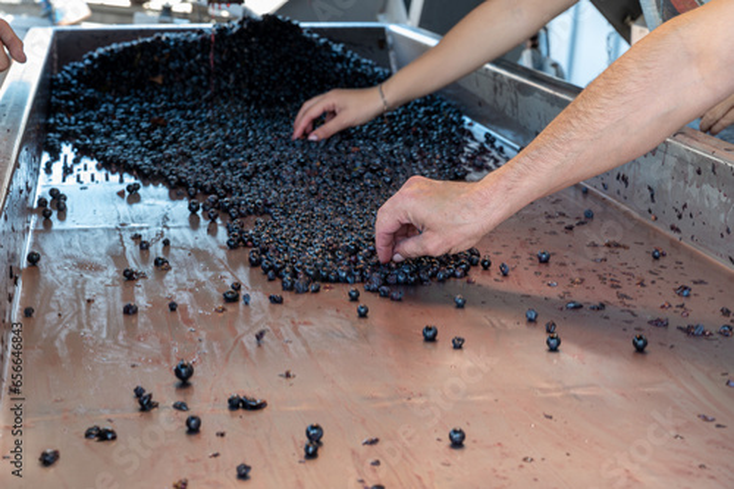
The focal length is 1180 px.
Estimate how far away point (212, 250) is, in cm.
118.0
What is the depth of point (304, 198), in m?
1.311
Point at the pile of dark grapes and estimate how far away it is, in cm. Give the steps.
Pixel: (253, 149)
Edges: (59, 74), (477, 254)
Size in the image = √((477 − 59)² + (254 − 74)²) = 455 px
Actual size ≈ 60.0 cm
Distance from the camera = focal length × actual size ÷ size in the image = 1180 × 60.0 ÷ 455 = 155.6 cm
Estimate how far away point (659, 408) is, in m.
0.910
